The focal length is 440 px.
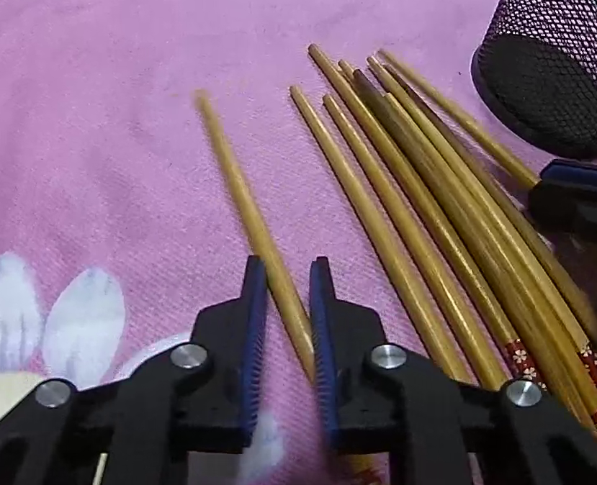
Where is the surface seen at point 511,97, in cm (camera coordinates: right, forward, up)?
(9.2, 16.6, 5.8)

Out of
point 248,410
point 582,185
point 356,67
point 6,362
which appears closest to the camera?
point 248,410

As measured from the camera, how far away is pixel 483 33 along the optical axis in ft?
0.645

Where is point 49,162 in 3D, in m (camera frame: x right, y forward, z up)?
(-0.088, 0.137, 0.025)

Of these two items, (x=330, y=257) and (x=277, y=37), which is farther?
(x=277, y=37)

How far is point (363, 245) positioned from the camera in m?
0.138

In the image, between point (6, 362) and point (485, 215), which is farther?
point (485, 215)

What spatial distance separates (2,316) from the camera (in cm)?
11.1

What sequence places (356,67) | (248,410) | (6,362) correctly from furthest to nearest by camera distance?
(356,67) > (6,362) > (248,410)

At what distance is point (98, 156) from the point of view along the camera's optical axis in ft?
0.463

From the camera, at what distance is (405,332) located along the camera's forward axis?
12.7 centimetres

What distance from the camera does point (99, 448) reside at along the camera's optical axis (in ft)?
0.222

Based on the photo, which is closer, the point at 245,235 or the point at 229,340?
the point at 229,340

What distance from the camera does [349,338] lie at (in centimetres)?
9.4

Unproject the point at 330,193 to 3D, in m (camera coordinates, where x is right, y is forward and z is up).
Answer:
(0.011, 0.146, 0.016)

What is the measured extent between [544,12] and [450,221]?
0.091 meters

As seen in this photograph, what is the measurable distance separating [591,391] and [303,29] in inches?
7.27

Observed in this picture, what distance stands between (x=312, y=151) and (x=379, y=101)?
0.117 feet

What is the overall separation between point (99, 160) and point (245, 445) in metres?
0.110

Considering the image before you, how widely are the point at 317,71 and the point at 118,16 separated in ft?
0.329

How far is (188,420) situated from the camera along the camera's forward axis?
7.2cm

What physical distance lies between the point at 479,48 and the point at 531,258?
0.109 metres

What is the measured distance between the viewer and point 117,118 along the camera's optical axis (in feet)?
0.490
